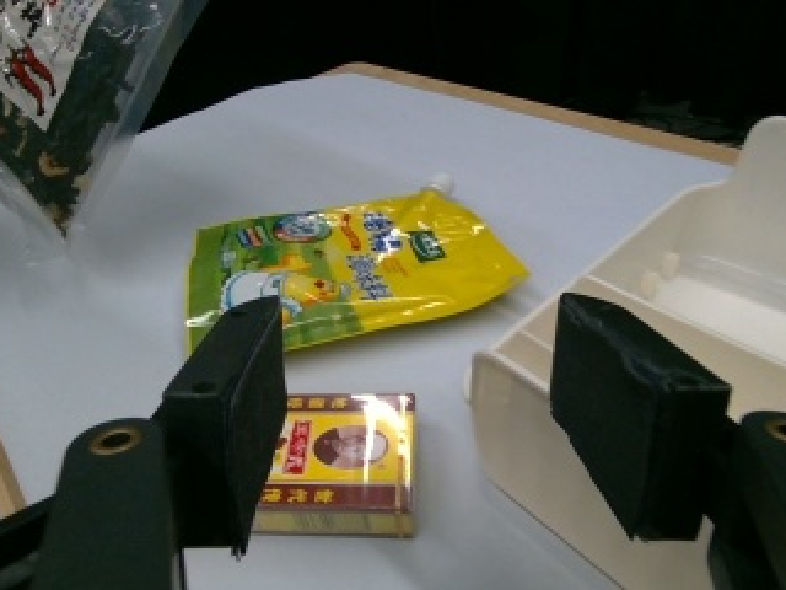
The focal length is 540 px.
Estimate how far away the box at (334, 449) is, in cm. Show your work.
True size ≈ 6.1 cm
Endpoints: (334, 394), (334, 532)
Size in pixels = 532 − 394 = 138 px
Depth = focal length × true size / size in pixels = 540 × 6.1 / 138 = 23.9 cm
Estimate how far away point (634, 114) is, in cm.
206.0
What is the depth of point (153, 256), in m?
0.408
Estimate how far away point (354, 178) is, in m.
0.470
